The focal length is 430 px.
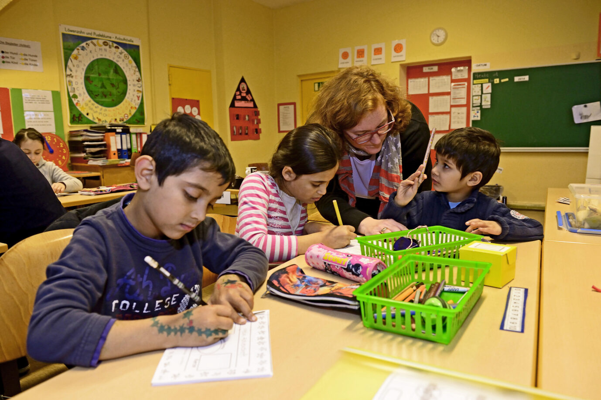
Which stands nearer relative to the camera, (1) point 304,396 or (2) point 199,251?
(1) point 304,396

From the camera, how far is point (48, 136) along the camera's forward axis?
3.88 metres

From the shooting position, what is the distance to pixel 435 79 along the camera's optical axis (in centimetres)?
486

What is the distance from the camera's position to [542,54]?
4203mm

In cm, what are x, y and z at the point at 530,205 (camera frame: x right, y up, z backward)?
(237, -6, -442)

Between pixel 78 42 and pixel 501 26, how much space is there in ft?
13.6

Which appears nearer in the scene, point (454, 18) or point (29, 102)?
point (29, 102)

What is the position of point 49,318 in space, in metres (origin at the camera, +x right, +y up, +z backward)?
(-0.42, -0.20, -0.71)

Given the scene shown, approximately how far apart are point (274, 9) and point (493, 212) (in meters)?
5.21

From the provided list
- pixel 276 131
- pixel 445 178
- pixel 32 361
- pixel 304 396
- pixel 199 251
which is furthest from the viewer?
pixel 276 131

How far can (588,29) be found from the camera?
4.00 m

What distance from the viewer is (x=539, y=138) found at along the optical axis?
14.2 ft

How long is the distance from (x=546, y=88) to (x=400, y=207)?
11.3 ft

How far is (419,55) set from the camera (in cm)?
483

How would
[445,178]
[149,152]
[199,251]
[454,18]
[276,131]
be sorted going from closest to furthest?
[149,152] < [199,251] < [445,178] < [454,18] < [276,131]

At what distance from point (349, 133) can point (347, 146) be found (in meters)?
0.10

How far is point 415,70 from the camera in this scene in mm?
5016

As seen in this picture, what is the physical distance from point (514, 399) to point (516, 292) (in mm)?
574

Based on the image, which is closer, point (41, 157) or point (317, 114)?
point (317, 114)

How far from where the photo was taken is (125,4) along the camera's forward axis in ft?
14.4

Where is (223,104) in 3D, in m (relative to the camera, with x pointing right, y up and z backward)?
(-0.95, 1.19, -5.34)

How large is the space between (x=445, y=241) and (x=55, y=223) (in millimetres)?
1227

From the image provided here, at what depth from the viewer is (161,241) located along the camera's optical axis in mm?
987
